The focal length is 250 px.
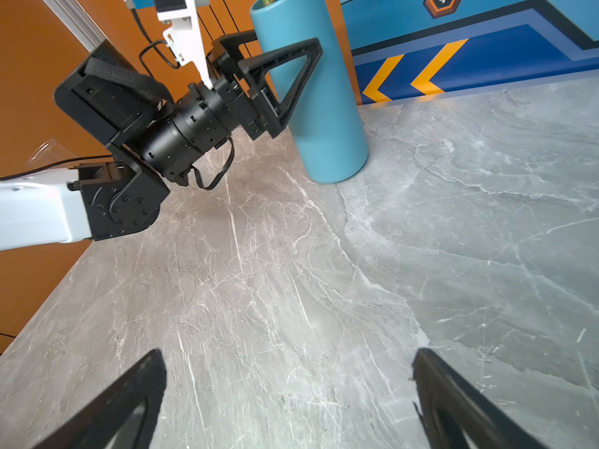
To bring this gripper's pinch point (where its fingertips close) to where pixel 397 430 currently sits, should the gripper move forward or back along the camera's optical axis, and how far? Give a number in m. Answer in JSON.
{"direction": "forward", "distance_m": 0.110}

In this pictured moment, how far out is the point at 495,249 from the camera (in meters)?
0.248

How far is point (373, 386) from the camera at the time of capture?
0.227 m

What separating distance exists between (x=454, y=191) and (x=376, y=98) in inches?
10.17

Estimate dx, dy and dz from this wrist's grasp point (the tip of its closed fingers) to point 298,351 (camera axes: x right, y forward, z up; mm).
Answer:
(4, 171, -76)

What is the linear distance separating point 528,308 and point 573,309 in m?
0.027

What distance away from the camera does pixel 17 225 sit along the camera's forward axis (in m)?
0.209

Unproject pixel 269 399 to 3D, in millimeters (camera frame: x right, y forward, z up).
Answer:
(-31, 254, -162)

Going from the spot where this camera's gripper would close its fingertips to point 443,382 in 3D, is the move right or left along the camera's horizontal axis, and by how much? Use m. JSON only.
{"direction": "right", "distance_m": 0.049}

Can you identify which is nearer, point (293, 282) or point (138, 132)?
point (138, 132)

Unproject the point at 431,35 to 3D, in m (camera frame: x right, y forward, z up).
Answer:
(0.191, 0.367, 0.258)

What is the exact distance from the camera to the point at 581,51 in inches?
12.81

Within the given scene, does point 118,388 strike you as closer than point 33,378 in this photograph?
Yes

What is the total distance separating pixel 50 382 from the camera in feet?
1.285

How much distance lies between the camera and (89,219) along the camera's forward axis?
0.237 meters

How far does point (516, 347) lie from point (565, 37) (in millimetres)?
366

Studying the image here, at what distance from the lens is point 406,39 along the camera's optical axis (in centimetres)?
38.2

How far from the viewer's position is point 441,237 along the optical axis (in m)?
0.273

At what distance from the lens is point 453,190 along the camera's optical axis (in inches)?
11.69

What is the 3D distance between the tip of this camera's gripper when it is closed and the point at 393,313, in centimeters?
18.6

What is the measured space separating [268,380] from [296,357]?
0.120 feet

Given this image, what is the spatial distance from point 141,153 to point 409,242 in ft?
0.992

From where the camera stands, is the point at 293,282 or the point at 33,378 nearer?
the point at 293,282

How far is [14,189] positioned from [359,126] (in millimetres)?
363

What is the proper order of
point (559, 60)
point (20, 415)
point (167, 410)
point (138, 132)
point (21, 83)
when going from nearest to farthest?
point (138, 132), point (167, 410), point (559, 60), point (20, 415), point (21, 83)

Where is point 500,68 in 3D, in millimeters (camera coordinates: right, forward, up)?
(287, 368, 210)

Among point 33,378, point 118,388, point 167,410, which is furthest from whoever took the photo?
point 33,378
